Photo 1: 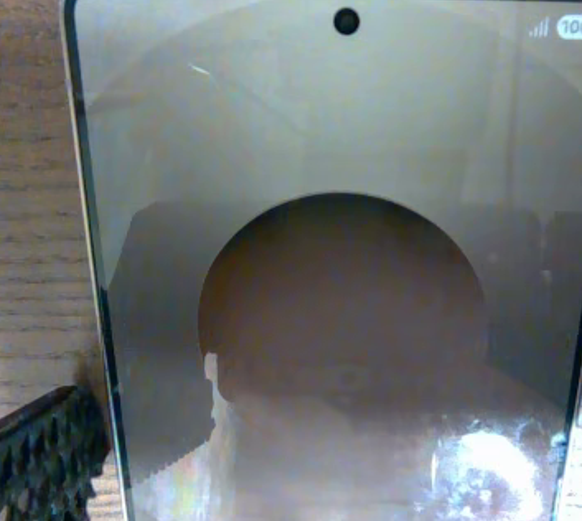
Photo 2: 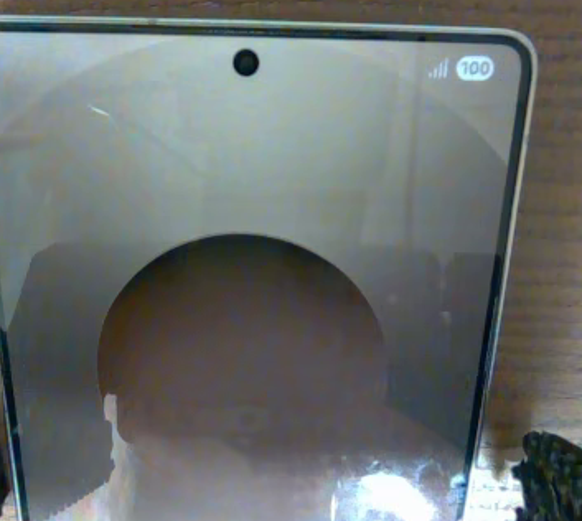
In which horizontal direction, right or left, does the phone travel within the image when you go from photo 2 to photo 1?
Right.
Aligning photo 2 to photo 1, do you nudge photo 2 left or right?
Right.
